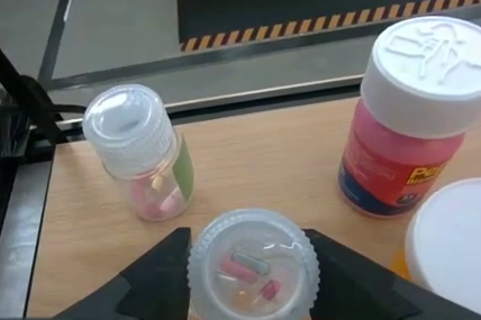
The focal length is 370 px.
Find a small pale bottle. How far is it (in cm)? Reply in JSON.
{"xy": [134, 137], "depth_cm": 13.4}
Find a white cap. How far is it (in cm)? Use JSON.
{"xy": [438, 65], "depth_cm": 10.7}
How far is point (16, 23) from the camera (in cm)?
176.8
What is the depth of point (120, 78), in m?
1.44
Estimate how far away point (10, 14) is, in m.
1.82
